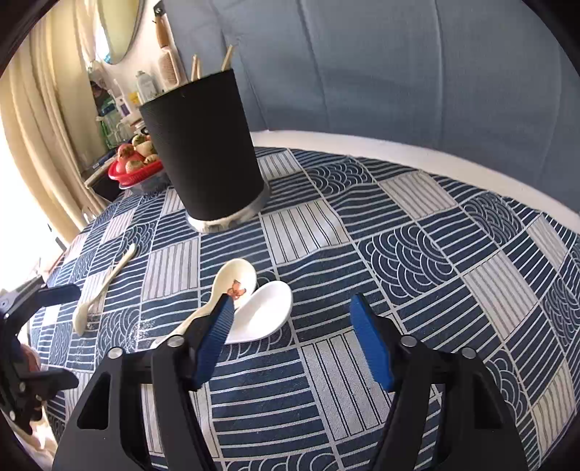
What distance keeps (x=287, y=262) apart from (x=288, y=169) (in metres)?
0.169

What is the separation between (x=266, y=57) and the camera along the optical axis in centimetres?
30.6

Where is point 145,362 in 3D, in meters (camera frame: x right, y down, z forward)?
(-0.055, 0.047, 0.063)

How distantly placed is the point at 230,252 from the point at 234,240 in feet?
0.054

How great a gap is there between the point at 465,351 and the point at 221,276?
179 millimetres

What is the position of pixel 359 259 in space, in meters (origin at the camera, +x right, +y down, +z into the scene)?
(0.060, 0.016, 0.185)

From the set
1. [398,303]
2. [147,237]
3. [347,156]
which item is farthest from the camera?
[347,156]

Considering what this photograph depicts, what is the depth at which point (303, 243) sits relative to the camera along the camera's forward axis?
209 millimetres

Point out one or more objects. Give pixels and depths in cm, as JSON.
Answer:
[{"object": "white spoon", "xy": [261, 311], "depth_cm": 14.8}, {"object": "black holder", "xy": [203, 152], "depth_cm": 18.6}]

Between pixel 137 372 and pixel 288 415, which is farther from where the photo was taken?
pixel 288 415

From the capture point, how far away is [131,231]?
0.280 m

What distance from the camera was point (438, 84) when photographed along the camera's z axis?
19.9 centimetres

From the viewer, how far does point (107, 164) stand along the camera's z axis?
40.3 centimetres

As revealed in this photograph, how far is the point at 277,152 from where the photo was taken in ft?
1.165

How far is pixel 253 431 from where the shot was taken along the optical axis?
10.3cm

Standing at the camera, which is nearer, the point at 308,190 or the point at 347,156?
the point at 308,190

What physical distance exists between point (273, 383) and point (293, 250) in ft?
0.386

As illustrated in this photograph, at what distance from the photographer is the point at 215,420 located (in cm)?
10.9
